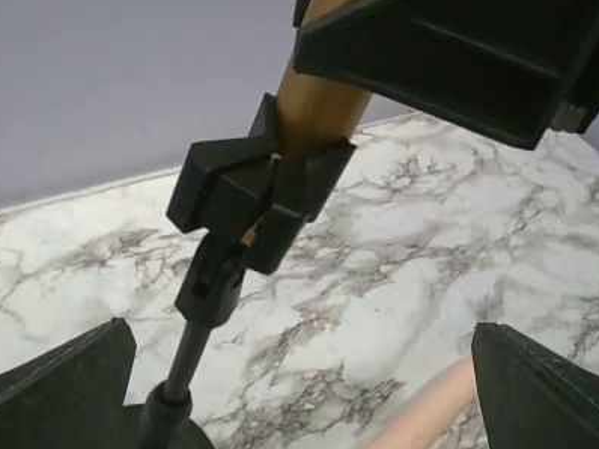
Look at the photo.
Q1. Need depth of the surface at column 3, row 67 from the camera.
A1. 49.6 cm

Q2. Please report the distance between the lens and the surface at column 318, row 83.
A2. 21.8 cm

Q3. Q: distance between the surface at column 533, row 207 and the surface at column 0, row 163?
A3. 60.4 cm

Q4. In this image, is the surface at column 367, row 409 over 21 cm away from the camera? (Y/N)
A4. Y

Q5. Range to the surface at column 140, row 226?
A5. 58.9 cm

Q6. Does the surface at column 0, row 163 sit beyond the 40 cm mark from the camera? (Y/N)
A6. Y

